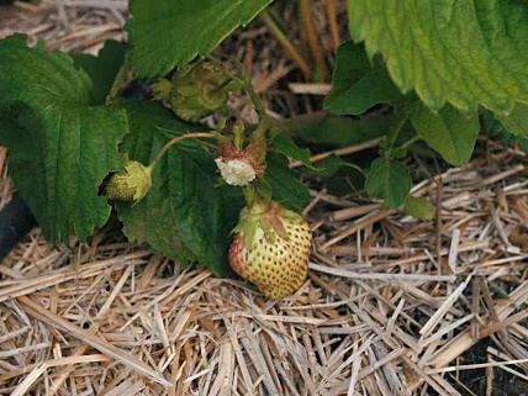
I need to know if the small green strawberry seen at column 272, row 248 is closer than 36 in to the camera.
Yes
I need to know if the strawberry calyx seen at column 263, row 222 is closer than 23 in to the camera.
Yes
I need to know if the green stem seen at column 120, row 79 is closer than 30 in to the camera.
Yes
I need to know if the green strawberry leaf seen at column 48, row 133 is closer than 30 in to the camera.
Yes
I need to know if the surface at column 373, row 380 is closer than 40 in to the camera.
Yes
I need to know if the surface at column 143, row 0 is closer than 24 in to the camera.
Yes
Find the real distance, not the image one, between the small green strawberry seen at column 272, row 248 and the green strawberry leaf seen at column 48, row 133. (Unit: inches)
3.2 in
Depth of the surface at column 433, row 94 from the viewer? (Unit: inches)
16.5 in
